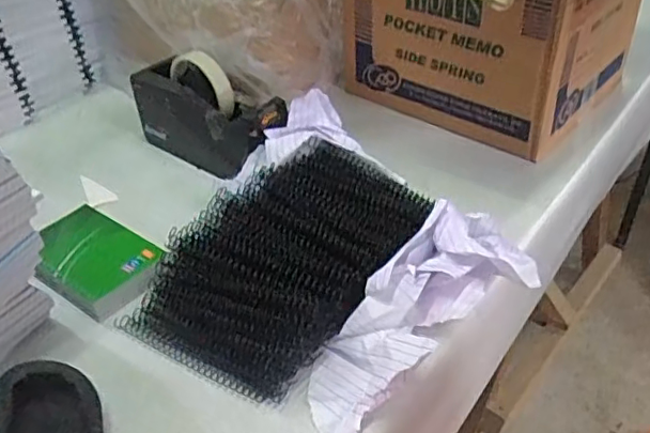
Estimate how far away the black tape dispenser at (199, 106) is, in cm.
69.6
